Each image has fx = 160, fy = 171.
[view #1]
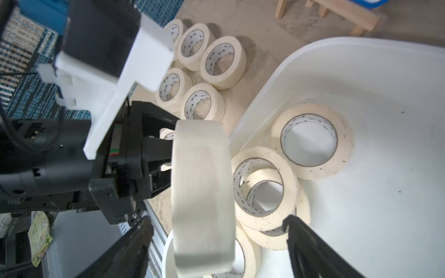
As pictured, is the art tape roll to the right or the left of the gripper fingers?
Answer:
right
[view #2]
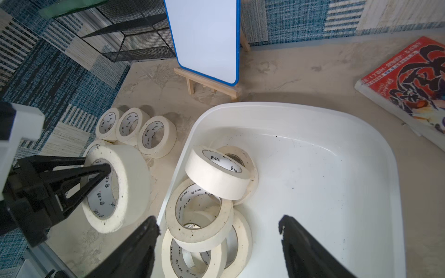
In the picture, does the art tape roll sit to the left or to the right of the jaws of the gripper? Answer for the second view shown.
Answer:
left
